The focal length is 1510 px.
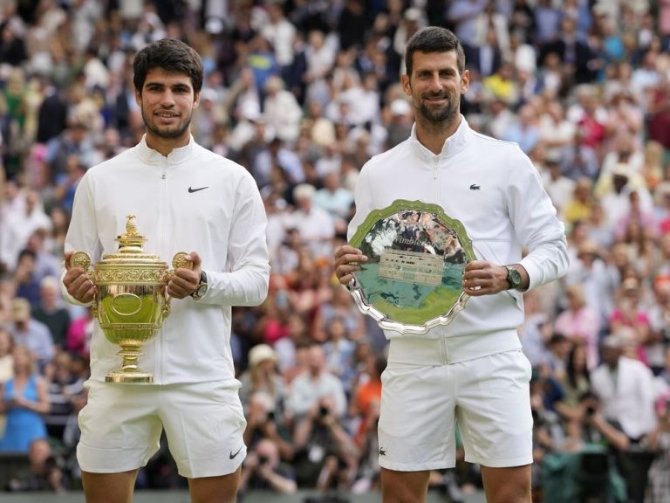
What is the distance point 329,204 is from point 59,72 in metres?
5.08

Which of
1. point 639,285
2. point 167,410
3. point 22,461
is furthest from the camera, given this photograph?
point 639,285

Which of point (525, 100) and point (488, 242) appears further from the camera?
point (525, 100)

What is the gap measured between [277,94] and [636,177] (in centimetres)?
452

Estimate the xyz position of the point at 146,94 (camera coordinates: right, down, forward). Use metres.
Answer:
(-0.79, -0.65, 6.32)

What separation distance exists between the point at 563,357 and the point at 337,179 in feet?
13.4

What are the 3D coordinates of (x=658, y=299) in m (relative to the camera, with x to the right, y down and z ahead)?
(3.09, 0.45, 14.48)

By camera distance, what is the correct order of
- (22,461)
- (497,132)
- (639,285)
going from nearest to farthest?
1. (22,461)
2. (639,285)
3. (497,132)

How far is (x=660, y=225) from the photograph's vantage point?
16.0 m

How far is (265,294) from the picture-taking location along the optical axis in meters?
6.39

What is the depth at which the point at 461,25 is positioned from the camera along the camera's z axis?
2162cm

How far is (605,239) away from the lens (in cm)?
1611

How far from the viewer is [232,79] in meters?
20.1

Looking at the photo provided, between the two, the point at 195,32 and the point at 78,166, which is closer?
the point at 78,166

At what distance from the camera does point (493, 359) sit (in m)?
6.29

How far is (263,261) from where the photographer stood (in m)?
6.38

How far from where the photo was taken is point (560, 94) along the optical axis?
20.8m

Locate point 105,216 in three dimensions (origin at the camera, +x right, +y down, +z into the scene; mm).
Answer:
(-964, -148, 6352)

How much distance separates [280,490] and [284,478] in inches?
6.5

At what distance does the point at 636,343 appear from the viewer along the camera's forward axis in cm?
1373

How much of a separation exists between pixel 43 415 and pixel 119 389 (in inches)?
255

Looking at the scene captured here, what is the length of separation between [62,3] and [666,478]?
12545 millimetres

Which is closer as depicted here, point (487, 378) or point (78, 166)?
point (487, 378)
